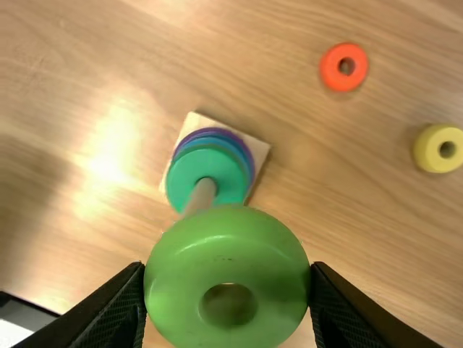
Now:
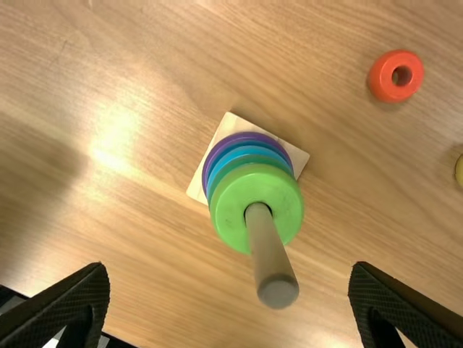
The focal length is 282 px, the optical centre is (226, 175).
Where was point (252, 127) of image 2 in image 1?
[214, 123]
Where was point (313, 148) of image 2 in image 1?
[275, 139]
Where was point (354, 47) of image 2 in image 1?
[303, 44]
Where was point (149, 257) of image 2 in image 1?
[131, 253]
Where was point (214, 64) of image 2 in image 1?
[176, 70]
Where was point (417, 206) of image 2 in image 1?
[380, 188]
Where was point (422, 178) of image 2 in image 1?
[382, 161]
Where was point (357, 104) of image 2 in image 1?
[311, 96]
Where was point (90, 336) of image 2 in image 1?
on the gripper
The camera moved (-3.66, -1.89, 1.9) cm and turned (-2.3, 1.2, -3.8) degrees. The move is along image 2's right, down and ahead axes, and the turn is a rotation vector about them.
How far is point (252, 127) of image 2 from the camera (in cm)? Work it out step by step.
Match in image 1: (214, 123)
Lens distortion: small
With the camera's turn undone = (214, 123) rotated by (2.3, -1.2, 3.8) degrees = (212, 110)
Parallax in x = 212 - 252 = -40 px
Pixels from centre = 212 - 226 = -14 px
Depth = (focal length * move right - pixels from centre * move ahead) / parallax = (282 * (-3.66) - (-14) * 1.9) / (-40) = (-1032.12 - (-26.6)) / (-40) = -1005.52 / (-40) = 25.1 cm
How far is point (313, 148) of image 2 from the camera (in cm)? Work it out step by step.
Match in image 1: (275, 139)
Lens distortion: small
With the camera's turn undone = (275, 139) rotated by (2.3, -1.2, 3.8) degrees = (272, 131)
Parallax in x = 272 - 313 = -41 px
Pixels from centre = 272 - 226 = 46 px
Depth = (focal length * move right - pixels from centre * move ahead) / parallax = (282 * (-3.66) - 46 * 1.9) / (-41) = (-1032.12 - 87.4) / (-41) = -1119.52 / (-41) = 27.3 cm
